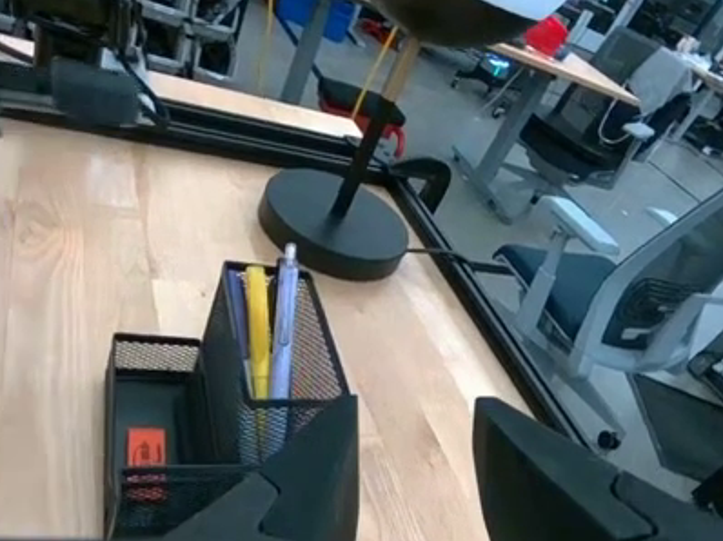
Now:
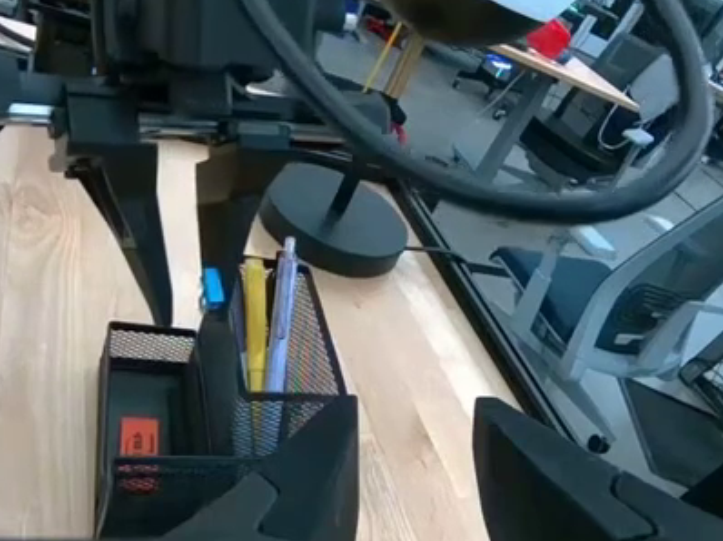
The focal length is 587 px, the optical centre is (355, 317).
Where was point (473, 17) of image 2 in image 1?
[467, 17]
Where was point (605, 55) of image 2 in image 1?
[603, 49]
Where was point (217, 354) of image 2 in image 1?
[220, 362]
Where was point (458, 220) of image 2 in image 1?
[460, 220]
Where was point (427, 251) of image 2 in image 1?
[429, 252]
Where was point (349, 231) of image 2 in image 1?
[350, 235]
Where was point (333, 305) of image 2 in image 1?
[335, 310]
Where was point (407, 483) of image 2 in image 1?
[415, 486]
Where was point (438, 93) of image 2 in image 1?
[436, 93]
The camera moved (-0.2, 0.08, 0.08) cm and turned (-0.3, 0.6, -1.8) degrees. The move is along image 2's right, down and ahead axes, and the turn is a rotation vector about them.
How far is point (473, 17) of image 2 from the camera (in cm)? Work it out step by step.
Same point in image 1: (467, 17)
Lens distortion: small
With the camera's turn undone = (467, 17) rotated by (0.3, -0.6, 1.8) degrees = (470, 17)
Parallax in x = 470 - 473 = -3 px, too small to triangulate
Depth by eye ≈ 40.8 cm
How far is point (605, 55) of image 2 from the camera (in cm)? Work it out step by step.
Same point in image 1: (603, 49)
Lens distortion: small
With the camera's turn undone = (603, 49) rotated by (0.3, -0.6, 1.8) degrees = (605, 54)
Parallax in y = 54 - 55 = -1 px, too small to triangulate
Depth by eye ≈ 310.1 cm
